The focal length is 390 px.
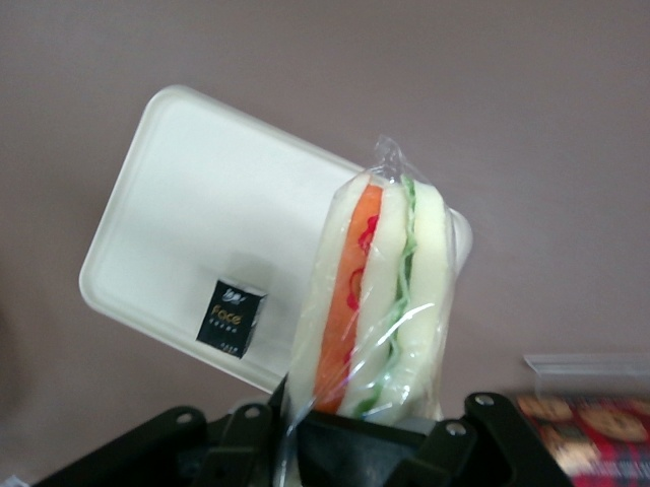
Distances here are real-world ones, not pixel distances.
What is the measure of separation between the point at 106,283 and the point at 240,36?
1.048 ft

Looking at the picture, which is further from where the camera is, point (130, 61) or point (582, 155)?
point (130, 61)

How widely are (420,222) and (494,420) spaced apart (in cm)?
8.3

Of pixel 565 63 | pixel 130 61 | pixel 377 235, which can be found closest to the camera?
pixel 377 235

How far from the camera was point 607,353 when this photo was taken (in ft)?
1.37

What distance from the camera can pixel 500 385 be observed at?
427mm

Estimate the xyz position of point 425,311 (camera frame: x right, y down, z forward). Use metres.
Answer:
(0.035, 0.025, 0.145)

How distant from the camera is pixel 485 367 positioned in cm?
42.7

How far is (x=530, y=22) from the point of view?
1.332 ft

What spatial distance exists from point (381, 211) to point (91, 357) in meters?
0.45

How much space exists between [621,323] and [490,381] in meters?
0.15

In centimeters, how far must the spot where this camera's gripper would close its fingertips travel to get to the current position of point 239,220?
30.5

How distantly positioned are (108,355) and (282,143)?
0.32 metres

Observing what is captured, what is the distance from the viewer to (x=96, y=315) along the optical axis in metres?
0.46

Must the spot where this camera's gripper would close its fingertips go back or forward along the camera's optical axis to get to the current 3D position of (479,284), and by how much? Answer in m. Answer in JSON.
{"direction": "forward", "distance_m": 0.269}

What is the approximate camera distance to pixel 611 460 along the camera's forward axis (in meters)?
0.31

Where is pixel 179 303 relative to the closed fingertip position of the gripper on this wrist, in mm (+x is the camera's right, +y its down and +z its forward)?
(-162, 15, 291)

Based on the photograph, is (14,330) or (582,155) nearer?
(582,155)

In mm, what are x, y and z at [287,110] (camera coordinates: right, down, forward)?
(-45, -147, 427)

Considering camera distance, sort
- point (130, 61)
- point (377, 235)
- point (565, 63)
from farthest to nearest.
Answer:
point (130, 61) > point (565, 63) > point (377, 235)

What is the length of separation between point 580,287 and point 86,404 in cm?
57.9

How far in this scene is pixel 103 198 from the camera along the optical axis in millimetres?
447

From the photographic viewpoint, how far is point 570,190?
1.352 feet

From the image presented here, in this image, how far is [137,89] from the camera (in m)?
0.44

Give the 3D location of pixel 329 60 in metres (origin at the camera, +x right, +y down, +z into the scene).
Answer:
(0.000, -0.199, 0.422)

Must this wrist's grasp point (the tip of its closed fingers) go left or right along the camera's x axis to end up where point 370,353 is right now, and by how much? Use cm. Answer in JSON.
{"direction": "right", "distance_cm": 2.4}

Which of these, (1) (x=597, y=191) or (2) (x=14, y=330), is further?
(2) (x=14, y=330)
